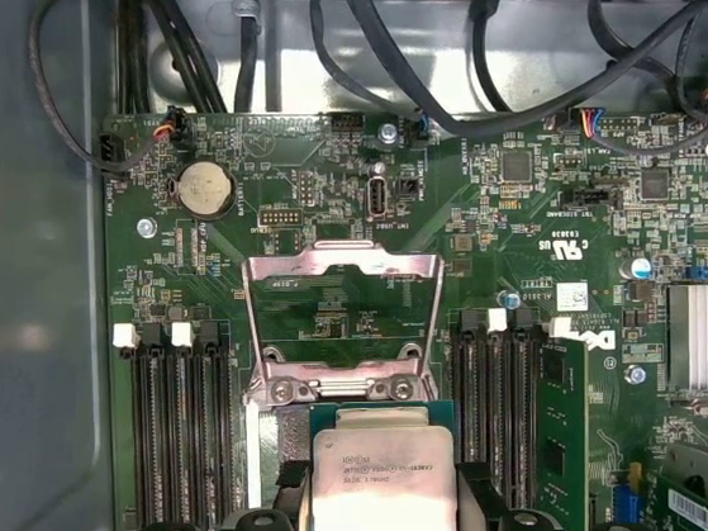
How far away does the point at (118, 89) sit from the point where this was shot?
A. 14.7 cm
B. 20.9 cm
B
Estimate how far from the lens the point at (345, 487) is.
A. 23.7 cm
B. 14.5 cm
B
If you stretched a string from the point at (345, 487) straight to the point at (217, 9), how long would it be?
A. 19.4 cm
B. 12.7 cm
A
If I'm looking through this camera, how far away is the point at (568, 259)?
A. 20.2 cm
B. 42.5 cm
A
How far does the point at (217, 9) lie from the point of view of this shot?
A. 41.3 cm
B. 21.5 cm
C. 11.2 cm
B
